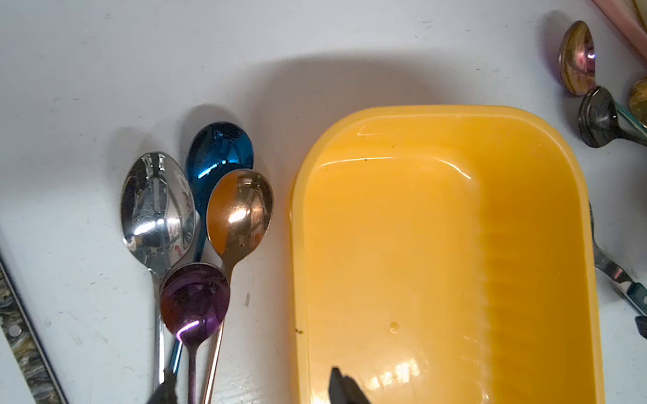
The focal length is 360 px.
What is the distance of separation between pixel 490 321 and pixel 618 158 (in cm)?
16.3

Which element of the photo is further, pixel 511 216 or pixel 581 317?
pixel 511 216

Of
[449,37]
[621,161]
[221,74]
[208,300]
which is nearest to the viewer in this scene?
[208,300]

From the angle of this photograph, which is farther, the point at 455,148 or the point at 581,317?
the point at 455,148

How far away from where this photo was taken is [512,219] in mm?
258

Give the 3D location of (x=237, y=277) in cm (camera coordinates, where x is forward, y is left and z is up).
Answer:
(22.3, 5.5, -4.4)

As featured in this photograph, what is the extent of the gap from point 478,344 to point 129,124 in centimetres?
26.9

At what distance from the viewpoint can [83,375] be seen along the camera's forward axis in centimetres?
19.1

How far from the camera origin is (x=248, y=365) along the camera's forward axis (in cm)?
22.5

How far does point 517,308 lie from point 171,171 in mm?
230

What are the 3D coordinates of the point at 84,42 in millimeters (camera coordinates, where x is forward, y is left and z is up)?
(192, 144, 91)

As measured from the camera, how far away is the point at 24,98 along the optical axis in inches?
7.11

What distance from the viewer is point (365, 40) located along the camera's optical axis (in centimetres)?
25.5

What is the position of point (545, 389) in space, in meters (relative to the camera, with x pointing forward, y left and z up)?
(0.249, -0.127, -0.104)

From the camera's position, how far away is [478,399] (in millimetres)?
275

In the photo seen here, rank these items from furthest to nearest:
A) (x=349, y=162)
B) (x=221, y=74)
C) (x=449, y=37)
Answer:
(x=449, y=37)
(x=349, y=162)
(x=221, y=74)

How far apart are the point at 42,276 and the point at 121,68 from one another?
0.125 m

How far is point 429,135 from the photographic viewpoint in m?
0.237

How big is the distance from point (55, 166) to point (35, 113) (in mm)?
31

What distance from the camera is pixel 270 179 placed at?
23.1cm

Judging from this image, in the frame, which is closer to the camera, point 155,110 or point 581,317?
point 155,110

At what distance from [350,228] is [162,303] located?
125mm

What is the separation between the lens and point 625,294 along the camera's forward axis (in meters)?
0.320
